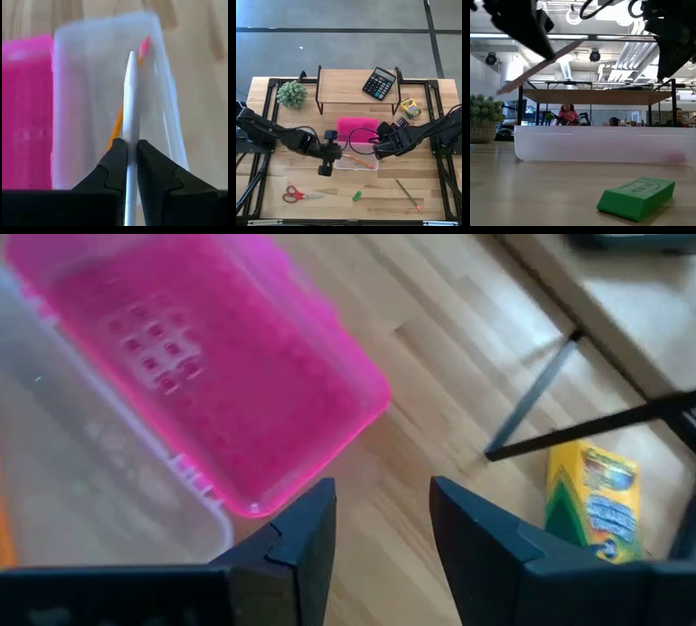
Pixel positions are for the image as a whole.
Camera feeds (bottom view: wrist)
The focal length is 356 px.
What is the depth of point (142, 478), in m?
0.218
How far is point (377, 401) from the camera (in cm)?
25.6
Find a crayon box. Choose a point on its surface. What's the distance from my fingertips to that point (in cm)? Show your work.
Where the fingertips would meet: at (388, 492), depth ~ 10.9 cm
Crayon box: at (593, 501), depth ~ 28.6 cm
Ahead = object depth - fingertip depth = 28.6 - 10.9 = 17.7 cm
Right of the fingertips ~ 18.4 cm
Down from the fingertips ~ 3.8 cm
Straight-line distance = sqrt(ahead**2 + right**2 + down**2) = sqrt(17.7**2 + 18.4**2 + 3.8**2) = 25.8 cm
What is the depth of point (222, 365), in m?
0.248
